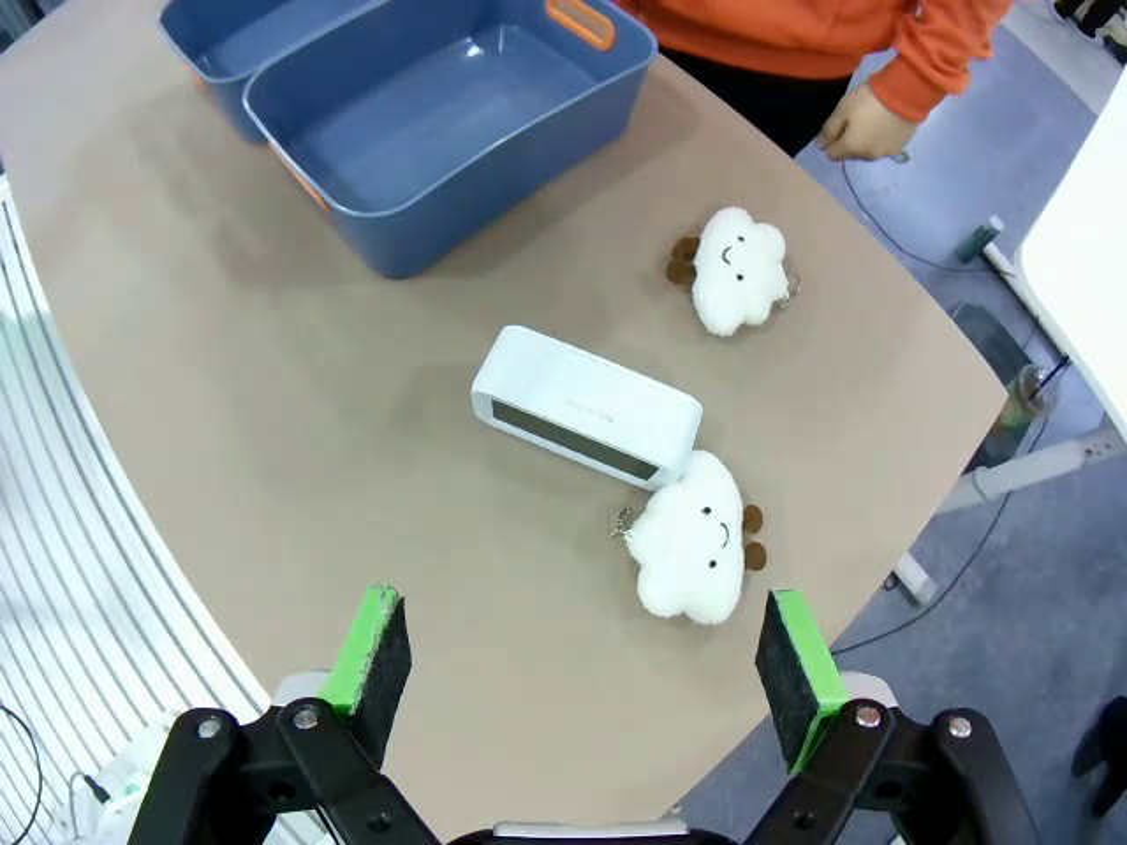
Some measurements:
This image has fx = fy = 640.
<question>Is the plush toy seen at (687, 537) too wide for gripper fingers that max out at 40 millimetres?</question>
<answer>yep</answer>
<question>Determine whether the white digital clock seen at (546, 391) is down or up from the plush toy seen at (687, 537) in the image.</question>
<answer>up</answer>
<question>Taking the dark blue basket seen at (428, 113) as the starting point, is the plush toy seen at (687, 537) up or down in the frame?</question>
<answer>down</answer>
